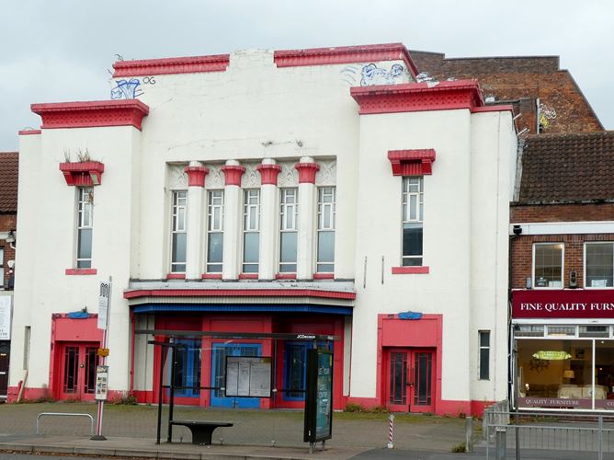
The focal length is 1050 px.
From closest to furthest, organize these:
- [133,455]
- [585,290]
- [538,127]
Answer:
[133,455], [585,290], [538,127]

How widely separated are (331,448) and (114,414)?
10759 millimetres

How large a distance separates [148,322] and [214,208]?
4.43 meters

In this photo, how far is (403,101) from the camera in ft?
108

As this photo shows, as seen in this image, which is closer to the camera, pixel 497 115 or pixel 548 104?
pixel 497 115

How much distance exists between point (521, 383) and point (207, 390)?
44.0 ft

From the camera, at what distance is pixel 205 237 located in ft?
116

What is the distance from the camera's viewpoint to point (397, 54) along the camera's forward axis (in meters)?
33.5

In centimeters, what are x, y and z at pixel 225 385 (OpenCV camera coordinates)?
(-172, 330, 2217)

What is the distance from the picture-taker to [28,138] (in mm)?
37031

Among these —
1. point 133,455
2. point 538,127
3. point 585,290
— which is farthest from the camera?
point 538,127

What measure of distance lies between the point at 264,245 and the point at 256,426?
12.7 metres

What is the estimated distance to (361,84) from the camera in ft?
111

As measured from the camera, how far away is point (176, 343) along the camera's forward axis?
74.6ft

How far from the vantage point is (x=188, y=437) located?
23.2 meters

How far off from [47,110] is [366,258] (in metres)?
12.2

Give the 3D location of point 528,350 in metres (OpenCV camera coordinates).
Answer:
(6.80, 3.72, 32.19)

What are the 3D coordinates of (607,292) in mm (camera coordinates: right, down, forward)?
(8863, 1832, 30922)

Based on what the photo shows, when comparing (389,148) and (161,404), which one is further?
(389,148)

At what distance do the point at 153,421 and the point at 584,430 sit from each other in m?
13.6

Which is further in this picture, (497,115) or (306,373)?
(497,115)

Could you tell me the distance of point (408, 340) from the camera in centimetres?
3219

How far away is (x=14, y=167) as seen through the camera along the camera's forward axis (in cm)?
4038
